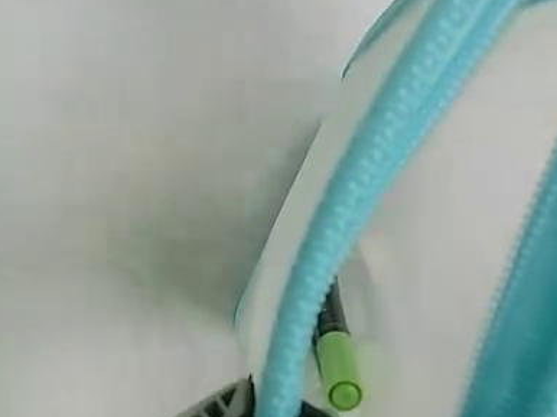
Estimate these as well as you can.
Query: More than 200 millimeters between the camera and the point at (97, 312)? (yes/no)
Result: yes
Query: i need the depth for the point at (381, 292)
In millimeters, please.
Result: The point at (381, 292) sits 296 millimeters from the camera.
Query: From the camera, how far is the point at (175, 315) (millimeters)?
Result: The camera is separated from the point at (175, 315) by 299 millimeters.
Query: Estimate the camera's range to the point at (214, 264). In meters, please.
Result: The depth of the point at (214, 264) is 0.302 meters.
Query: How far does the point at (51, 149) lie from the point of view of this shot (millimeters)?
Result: The point at (51, 149) has a depth from the camera of 321 millimeters.
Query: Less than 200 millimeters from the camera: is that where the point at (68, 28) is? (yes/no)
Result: no
